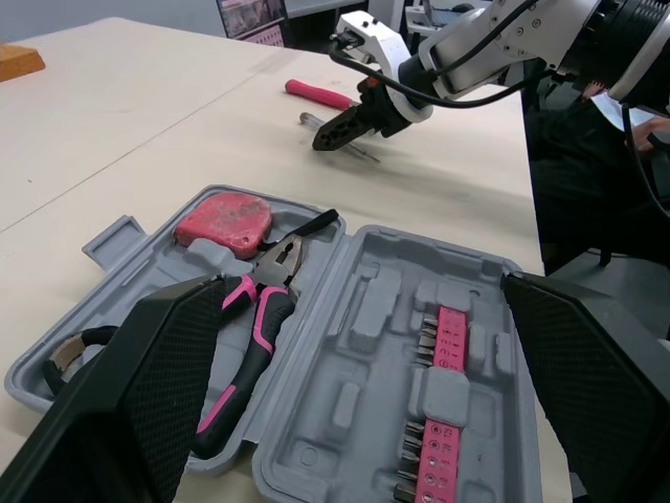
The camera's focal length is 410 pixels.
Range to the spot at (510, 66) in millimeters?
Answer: 325 mm
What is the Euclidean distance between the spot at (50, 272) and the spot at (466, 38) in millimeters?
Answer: 354 mm
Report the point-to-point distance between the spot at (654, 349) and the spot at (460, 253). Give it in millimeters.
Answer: 233 mm
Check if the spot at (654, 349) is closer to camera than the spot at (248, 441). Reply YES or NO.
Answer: YES
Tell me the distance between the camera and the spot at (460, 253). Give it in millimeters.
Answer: 292 mm
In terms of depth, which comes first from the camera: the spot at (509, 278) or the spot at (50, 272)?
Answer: the spot at (509, 278)
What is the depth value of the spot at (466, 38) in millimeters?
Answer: 324 mm
